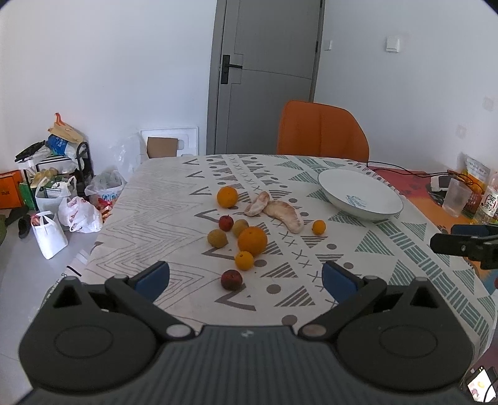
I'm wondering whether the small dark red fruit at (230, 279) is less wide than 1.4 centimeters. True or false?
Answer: False
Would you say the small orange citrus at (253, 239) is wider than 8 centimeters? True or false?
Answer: False
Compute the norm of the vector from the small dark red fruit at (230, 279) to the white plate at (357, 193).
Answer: 39.9 centimeters
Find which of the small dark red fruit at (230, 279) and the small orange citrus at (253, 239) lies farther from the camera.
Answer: The small orange citrus
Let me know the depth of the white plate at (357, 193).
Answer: 51.6 centimeters
